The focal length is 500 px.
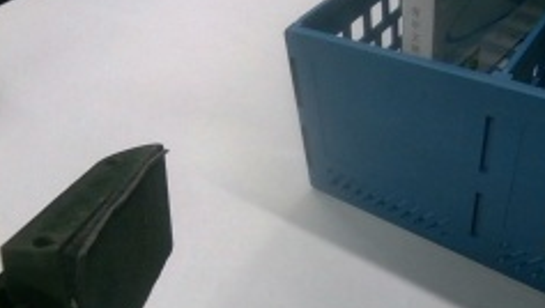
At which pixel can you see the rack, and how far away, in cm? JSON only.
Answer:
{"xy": [403, 111], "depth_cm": 17.9}

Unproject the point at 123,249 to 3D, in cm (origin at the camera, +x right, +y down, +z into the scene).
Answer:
(-2.3, 1.5, 7.9)

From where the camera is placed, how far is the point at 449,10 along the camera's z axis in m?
0.225

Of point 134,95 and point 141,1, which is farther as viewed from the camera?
point 141,1

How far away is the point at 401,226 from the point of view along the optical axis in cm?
22.2

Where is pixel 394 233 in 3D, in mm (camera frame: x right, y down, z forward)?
(55, 36, 222)

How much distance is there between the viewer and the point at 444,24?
0.742 feet

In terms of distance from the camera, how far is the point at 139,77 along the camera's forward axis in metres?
0.360

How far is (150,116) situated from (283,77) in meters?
0.089

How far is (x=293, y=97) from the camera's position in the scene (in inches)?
12.33

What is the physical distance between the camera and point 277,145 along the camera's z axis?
0.920 ft

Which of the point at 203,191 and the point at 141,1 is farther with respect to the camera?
the point at 141,1

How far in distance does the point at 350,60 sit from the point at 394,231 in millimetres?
85

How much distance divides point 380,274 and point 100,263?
6.15 inches

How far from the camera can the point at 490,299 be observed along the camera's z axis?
191 mm

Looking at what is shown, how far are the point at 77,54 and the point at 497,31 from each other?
309mm

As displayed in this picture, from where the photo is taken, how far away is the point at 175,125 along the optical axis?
31.0cm

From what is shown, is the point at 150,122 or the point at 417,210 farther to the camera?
the point at 150,122
